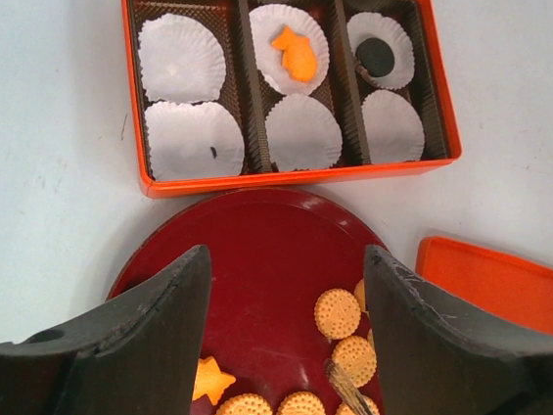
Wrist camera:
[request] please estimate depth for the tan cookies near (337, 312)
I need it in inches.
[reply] approximately 16.2 in
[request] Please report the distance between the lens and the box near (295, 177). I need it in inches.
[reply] approximately 14.9 in
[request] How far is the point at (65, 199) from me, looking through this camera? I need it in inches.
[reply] approximately 14.3 in
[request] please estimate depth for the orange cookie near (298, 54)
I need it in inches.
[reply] approximately 17.2 in
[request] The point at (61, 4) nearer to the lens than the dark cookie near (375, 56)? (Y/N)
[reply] Y
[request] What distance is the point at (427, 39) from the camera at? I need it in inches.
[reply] approximately 18.1 in
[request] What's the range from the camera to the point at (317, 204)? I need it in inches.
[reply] approximately 16.5 in
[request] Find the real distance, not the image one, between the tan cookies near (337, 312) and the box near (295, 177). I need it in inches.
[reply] approximately 5.5 in
